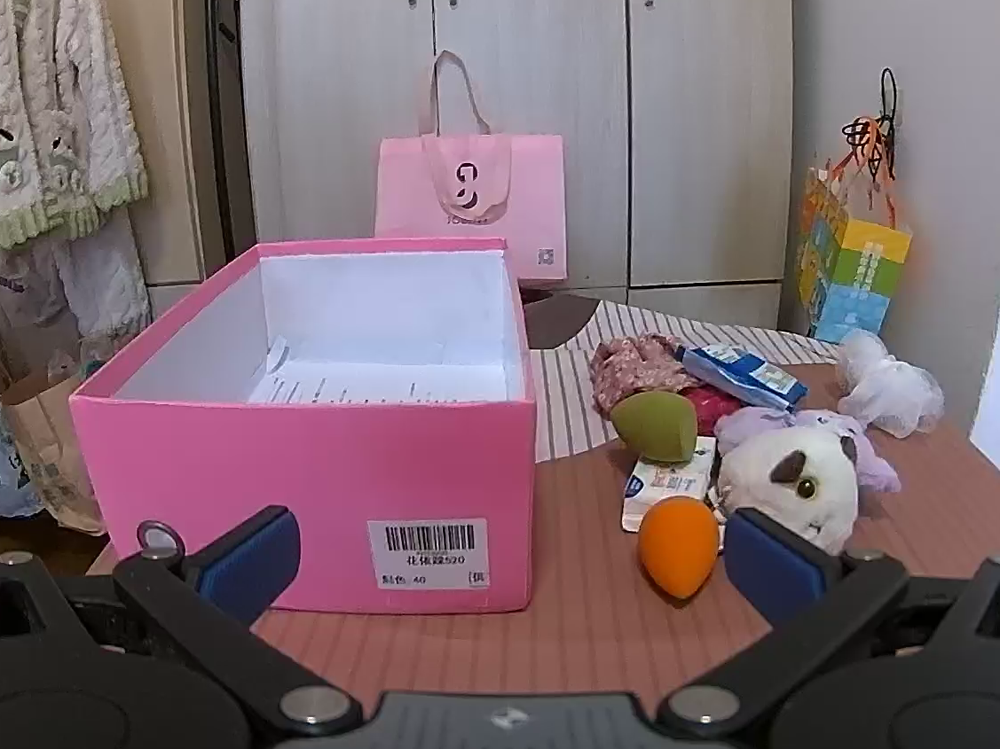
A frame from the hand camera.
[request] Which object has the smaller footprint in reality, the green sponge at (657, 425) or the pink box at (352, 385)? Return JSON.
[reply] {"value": "green sponge"}
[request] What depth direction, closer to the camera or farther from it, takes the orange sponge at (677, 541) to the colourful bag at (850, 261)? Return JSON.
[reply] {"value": "farther"}
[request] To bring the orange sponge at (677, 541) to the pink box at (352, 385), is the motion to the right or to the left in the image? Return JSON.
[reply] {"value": "left"}
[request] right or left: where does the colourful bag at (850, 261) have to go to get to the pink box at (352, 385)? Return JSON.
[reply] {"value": "left"}
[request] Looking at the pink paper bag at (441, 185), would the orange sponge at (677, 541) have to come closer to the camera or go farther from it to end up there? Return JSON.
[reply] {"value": "farther"}
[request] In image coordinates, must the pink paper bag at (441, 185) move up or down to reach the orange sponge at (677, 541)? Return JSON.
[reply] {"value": "down"}
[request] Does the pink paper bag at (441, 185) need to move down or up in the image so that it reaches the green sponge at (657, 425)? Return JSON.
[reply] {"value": "down"}
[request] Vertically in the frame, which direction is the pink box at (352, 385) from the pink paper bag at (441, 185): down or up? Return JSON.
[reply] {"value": "down"}
